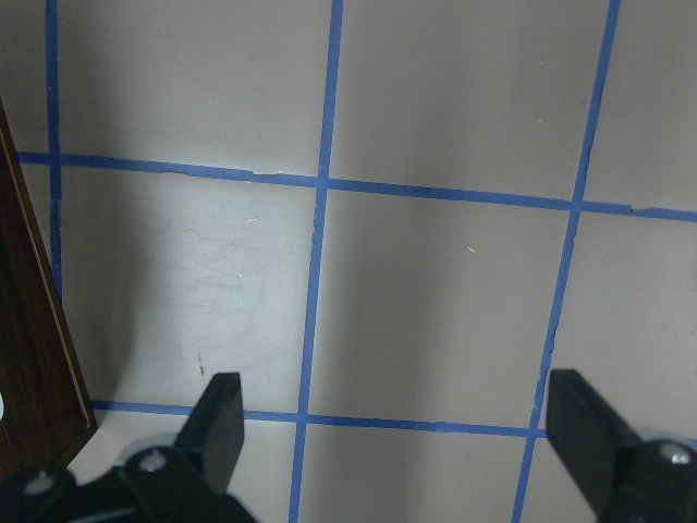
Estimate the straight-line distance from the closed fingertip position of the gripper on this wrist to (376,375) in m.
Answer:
0.35

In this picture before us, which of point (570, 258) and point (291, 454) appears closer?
point (570, 258)

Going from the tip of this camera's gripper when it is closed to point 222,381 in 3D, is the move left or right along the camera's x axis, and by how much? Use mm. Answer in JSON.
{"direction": "left", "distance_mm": 48}

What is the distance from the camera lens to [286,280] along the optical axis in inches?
18.87

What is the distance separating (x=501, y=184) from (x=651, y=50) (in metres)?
0.17

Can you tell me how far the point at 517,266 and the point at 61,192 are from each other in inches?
16.65

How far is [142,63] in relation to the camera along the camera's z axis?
0.43 meters

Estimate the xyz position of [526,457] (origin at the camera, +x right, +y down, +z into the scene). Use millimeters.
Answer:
(177, 206, 532)

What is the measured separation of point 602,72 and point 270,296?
361mm

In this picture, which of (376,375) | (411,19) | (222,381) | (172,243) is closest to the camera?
(222,381)

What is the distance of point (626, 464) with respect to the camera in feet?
0.35

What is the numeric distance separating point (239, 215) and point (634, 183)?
366 millimetres

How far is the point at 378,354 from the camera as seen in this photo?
0.50m

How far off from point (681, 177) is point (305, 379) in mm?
403

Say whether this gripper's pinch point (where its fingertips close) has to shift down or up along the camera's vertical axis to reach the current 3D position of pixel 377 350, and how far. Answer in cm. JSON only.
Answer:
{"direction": "down", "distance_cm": 5.0}

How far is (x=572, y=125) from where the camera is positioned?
0.46m

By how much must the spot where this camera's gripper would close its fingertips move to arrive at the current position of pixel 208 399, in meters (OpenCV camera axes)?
(-0.049, -0.003, -0.030)

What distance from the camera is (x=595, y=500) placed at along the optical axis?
0.12 meters

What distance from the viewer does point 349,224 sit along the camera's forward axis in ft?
1.54

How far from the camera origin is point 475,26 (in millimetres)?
436

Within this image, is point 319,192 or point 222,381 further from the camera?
point 319,192

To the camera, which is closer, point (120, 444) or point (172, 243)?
point (172, 243)

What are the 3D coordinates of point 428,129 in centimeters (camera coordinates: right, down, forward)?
(6.4, -11.6, 45.4)

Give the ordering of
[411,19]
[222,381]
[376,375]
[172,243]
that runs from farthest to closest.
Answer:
1. [376,375]
2. [172,243]
3. [411,19]
4. [222,381]

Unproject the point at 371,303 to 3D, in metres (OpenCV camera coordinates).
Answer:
(0.014, 0.042, 0.488)

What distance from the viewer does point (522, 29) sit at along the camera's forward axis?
43.8cm

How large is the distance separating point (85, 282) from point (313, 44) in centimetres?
29.9
